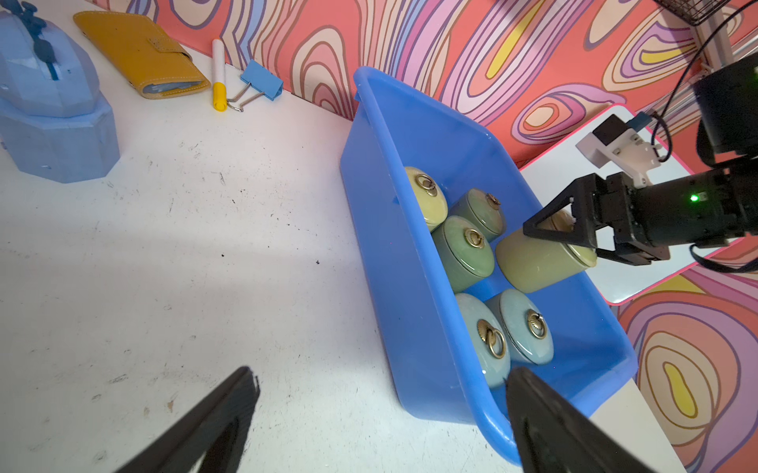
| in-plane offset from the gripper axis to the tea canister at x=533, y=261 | Right by 198 millimeters, down by 99 millimeters. |
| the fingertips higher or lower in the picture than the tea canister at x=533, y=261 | Lower. |
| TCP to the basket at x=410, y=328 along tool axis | 109 millimeters. |
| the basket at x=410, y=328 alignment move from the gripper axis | Right by 26 millimeters, down by 87 millimeters. |
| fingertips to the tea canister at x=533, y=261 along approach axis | 228 millimeters. |
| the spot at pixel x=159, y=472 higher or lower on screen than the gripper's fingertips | Lower. |
